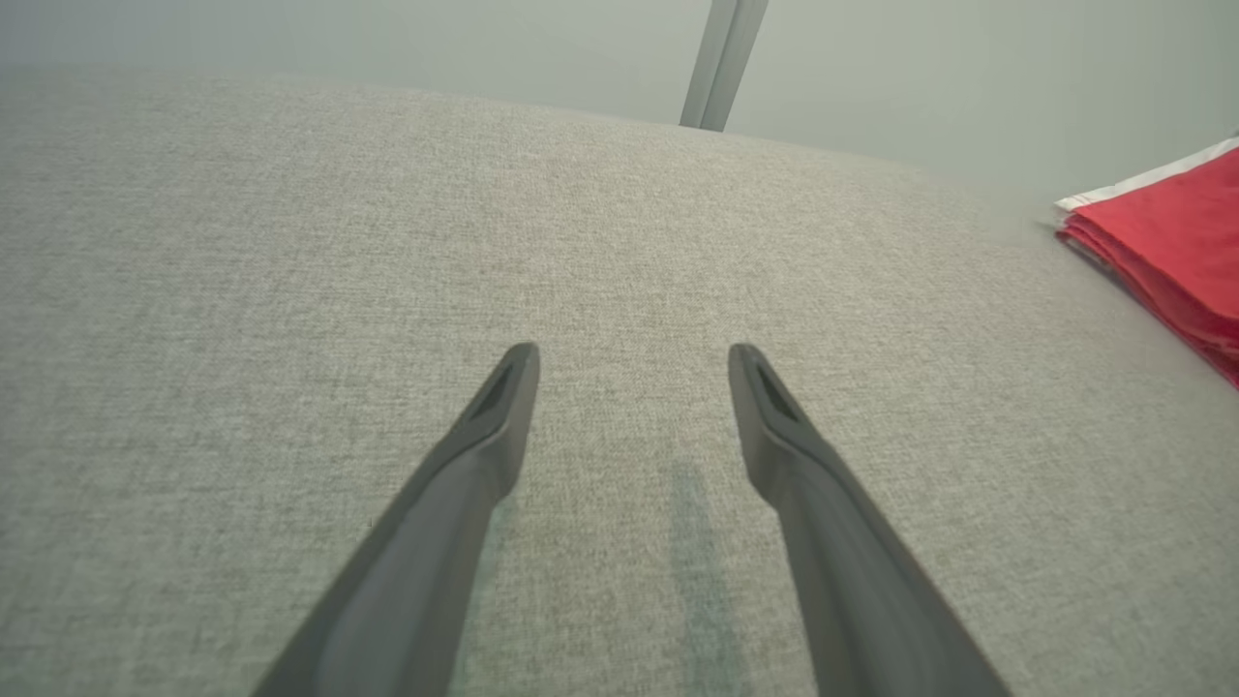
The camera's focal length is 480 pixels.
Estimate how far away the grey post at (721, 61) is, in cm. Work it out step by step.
Real size ≈ 6.6 cm
Edges: (697, 54), (745, 69)
Size in the image = √((745 - 697)² + (69 - 54)²) = 50 px
Distance from the camera = focal length × real size / size in the image = 480 × 6.6 / 50 = 63.4 cm
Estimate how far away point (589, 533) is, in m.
0.105
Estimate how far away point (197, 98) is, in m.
0.201
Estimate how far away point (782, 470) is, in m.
0.082
